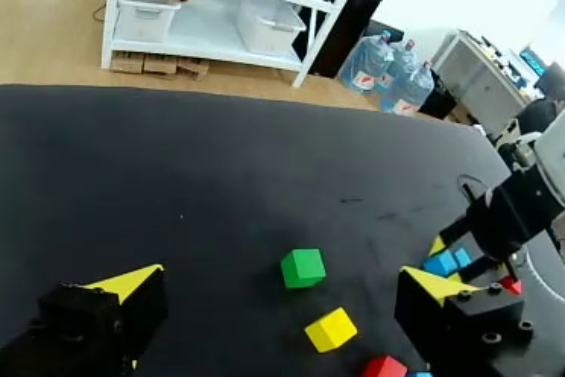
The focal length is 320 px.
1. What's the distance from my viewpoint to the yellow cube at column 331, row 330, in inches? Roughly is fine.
10 inches
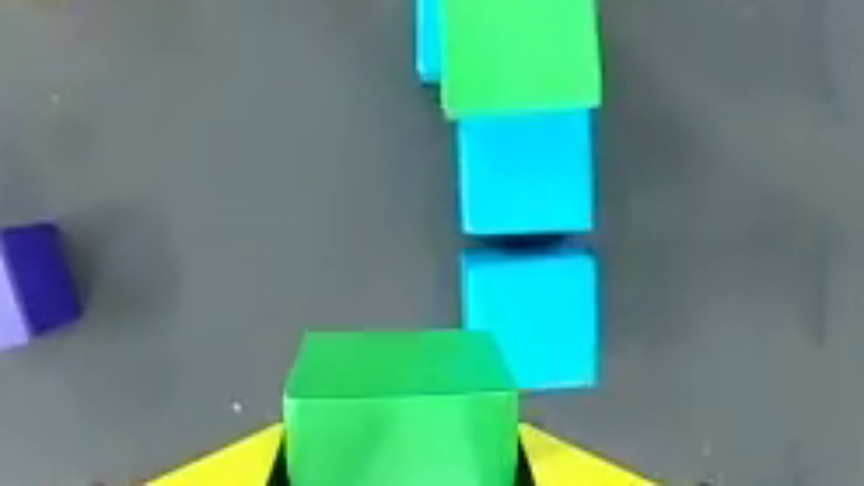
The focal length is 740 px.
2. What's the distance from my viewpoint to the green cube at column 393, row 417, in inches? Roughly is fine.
3 inches
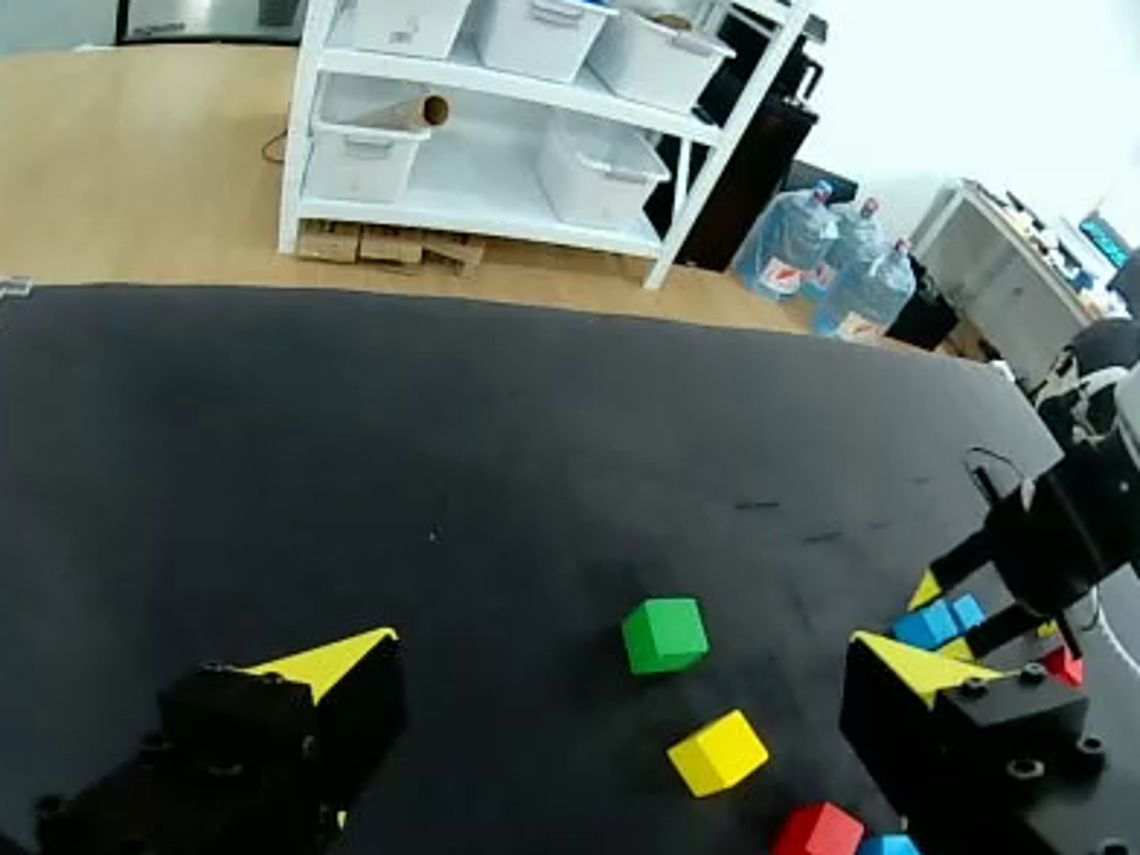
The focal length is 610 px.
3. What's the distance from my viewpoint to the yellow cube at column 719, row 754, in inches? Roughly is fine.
10 inches
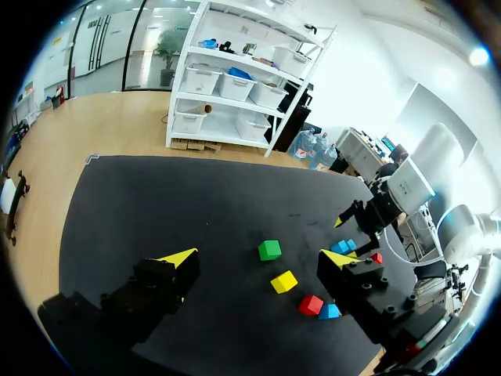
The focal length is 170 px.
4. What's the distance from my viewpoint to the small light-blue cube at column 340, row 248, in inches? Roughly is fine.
14 inches
